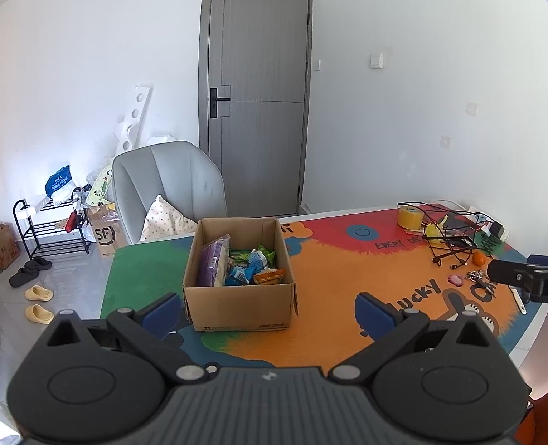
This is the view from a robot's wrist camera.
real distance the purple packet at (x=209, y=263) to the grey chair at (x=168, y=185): 68 cm
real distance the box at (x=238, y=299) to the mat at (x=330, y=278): 23 cm
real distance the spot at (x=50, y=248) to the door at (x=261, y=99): 210 cm
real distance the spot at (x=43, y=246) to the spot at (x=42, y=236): 9 cm
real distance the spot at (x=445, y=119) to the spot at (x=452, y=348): 116 cm
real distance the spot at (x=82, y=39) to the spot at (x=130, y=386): 218 cm
